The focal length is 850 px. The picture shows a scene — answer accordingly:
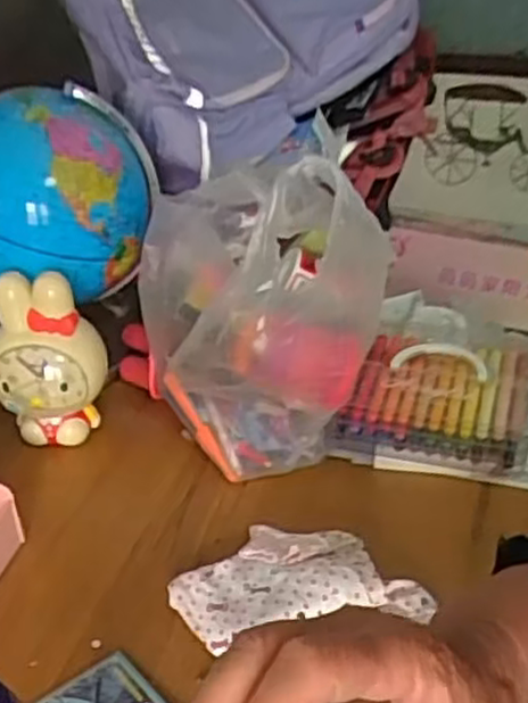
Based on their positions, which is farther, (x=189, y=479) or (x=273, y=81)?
(x=273, y=81)

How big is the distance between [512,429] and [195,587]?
0.34 m

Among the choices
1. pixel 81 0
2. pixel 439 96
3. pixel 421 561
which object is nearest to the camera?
pixel 421 561

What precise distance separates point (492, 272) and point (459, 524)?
0.53 meters

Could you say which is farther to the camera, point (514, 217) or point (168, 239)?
point (514, 217)

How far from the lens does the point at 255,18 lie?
43.11 inches

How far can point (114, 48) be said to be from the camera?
1.01 m

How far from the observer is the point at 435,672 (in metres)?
0.28

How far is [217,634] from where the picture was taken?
0.69m

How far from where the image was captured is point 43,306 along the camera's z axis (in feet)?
2.83

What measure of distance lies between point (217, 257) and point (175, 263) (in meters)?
0.05

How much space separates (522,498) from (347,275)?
288 mm

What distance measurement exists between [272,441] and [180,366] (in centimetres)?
12.3

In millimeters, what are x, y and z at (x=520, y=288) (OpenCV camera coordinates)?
(363, -81, 1263)

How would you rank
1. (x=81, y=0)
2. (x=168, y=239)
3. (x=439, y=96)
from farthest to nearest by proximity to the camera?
(x=439, y=96) → (x=81, y=0) → (x=168, y=239)

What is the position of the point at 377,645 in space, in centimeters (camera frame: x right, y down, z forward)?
(3.7, 9.6, 26.6)

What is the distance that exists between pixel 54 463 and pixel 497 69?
2.720ft

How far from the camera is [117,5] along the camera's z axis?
1037 mm

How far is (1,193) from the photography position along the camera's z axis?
0.87 meters

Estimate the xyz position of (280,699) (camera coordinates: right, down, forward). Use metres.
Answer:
(0.005, 0.105, 0.243)

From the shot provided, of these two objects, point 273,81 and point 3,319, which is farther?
point 273,81

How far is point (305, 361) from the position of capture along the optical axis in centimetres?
78.8

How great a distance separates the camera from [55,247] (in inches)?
35.13
